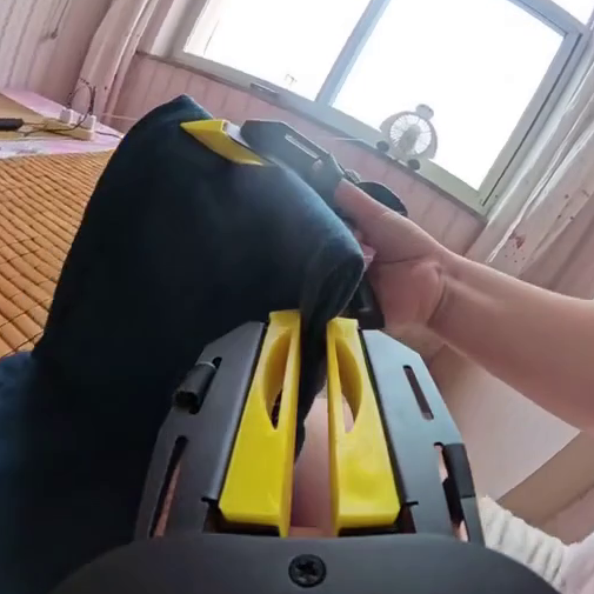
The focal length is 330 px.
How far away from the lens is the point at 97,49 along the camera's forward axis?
168.9 cm

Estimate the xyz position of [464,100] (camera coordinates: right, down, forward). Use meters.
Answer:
(0.959, -1.167, 1.593)

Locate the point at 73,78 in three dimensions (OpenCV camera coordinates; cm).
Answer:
(-163.9, -158.1, 177.9)

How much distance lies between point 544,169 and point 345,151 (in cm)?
113.3

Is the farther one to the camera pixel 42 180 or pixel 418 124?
pixel 418 124

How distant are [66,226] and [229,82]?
1671mm

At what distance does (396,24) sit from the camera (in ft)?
4.985

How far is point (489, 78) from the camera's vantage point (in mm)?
1478

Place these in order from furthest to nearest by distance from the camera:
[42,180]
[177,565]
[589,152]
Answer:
1. [589,152]
2. [42,180]
3. [177,565]

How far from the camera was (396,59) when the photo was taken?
1.615 metres

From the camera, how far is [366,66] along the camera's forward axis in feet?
5.538

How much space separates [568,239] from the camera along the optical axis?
1.462 meters

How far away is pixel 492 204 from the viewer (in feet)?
5.595

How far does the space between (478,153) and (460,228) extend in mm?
475

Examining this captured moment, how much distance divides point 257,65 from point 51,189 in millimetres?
1647

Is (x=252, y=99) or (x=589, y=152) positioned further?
(x=252, y=99)

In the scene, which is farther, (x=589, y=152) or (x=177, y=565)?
(x=589, y=152)

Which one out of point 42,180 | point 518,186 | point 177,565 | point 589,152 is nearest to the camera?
point 177,565

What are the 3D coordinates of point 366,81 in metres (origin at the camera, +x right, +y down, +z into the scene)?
(0.397, -1.299, 1.725)

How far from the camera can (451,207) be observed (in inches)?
71.17

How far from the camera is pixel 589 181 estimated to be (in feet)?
3.892

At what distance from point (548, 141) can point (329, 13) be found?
4.873 feet

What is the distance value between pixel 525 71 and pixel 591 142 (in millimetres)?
652
